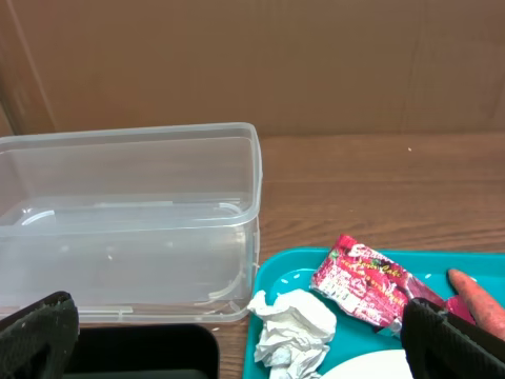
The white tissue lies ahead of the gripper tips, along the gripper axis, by 11 centimetres.
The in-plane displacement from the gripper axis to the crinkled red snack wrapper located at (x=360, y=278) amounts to 10 centimetres right and 12 centimetres down.
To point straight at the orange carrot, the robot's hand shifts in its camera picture down.
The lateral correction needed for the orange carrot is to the right.
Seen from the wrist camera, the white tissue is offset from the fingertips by 4 centimetres right.
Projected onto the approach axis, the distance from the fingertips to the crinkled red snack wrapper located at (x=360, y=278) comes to 16 centimetres.
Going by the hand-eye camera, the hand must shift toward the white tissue down.
